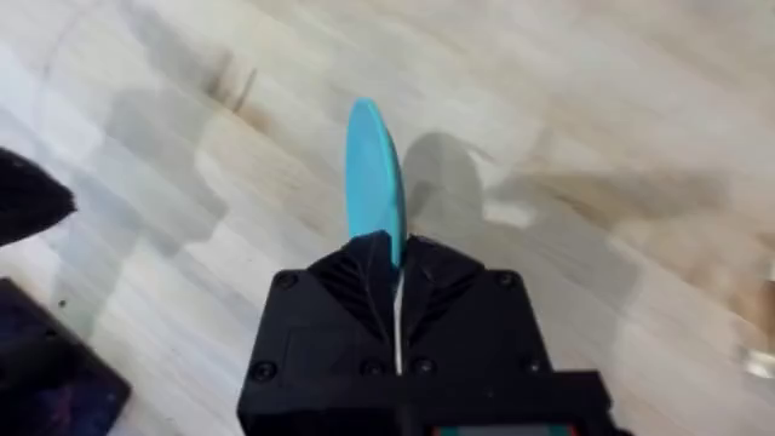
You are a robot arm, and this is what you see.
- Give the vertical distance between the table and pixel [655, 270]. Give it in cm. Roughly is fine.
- 0 cm
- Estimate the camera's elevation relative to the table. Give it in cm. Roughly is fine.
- 37 cm
